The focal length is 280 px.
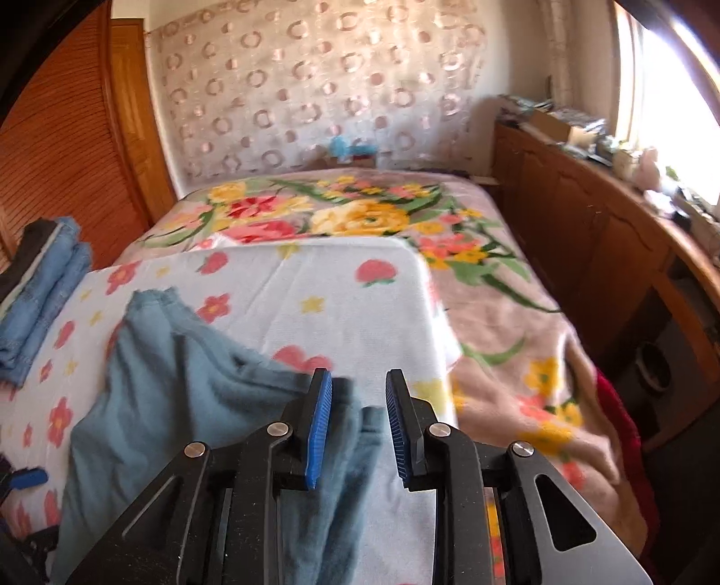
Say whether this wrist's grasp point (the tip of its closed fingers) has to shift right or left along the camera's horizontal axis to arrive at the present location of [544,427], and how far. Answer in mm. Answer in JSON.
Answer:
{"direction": "right", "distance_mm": 294}

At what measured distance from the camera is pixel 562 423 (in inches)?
13.45

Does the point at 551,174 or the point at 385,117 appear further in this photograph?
the point at 385,117

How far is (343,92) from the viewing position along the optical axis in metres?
1.30

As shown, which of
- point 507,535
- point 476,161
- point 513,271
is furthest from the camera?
point 476,161

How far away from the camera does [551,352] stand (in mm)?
447

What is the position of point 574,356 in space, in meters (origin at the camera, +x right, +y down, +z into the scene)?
(0.433, 0.088, 0.429)

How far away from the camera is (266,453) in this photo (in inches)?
2.50

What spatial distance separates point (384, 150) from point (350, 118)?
0.29 m

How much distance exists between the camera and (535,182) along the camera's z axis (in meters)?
0.94

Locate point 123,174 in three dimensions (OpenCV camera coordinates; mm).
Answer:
(-953, -571, 822)

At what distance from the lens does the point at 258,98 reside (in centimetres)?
125.2

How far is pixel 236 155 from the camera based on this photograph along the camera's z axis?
4.777ft

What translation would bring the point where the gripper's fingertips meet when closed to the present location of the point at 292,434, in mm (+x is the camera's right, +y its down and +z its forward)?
(-17, -3, -56)

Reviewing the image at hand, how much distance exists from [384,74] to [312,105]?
18.28 inches

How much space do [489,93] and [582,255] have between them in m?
1.26

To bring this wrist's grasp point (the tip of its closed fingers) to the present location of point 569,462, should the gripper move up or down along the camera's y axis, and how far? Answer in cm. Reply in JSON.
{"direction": "down", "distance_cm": 19.9}

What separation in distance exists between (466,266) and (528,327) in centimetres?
22.4

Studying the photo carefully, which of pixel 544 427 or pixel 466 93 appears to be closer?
pixel 544 427

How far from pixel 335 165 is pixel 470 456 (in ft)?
5.87

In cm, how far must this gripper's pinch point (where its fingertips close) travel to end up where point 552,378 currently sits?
45.8

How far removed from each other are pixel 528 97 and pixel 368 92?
93.9cm

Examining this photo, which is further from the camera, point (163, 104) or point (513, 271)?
point (163, 104)

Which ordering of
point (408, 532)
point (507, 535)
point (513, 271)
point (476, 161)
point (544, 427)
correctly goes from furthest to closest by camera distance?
point (476, 161) → point (513, 271) → point (544, 427) → point (408, 532) → point (507, 535)

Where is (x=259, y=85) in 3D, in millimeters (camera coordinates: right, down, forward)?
(-517, -1278, 1198)

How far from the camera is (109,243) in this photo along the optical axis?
777mm

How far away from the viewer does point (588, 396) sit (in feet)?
1.22
